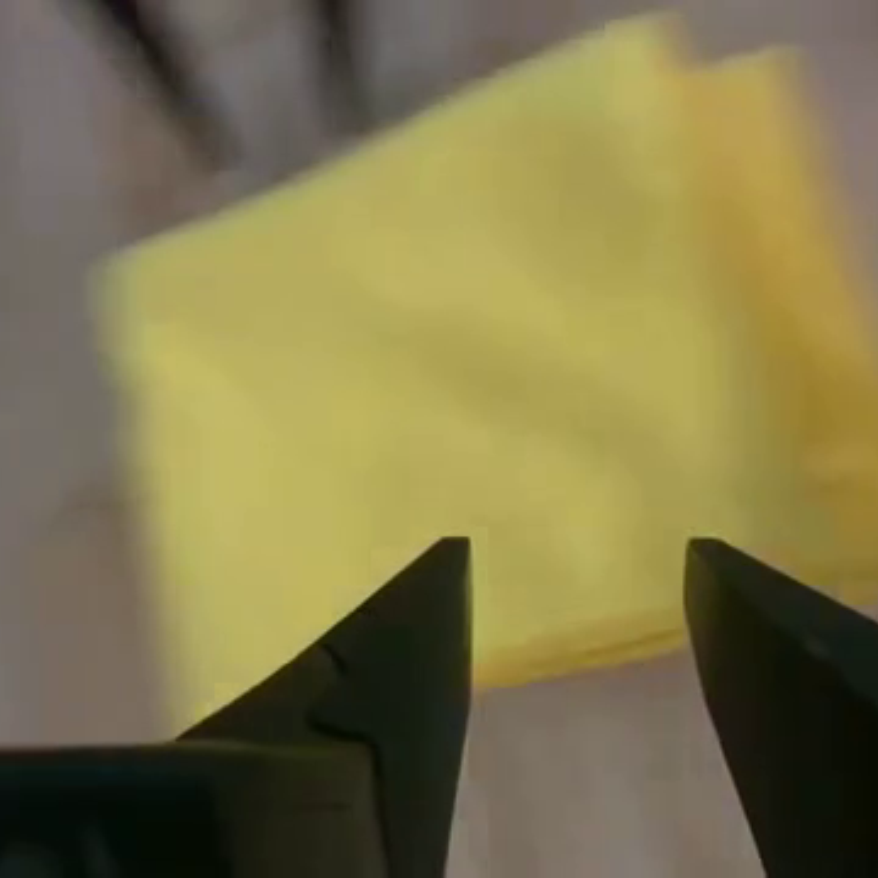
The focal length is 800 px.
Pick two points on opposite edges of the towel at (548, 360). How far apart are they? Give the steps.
Actual span ≈ 21.9 cm
Opposite edges: (129, 467), (860, 282)
Span in the image = sqrt((860 - 129)^2 + (467 - 282)^2) = 754 px
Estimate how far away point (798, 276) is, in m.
0.201
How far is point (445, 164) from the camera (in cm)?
21.1
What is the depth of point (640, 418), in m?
0.195
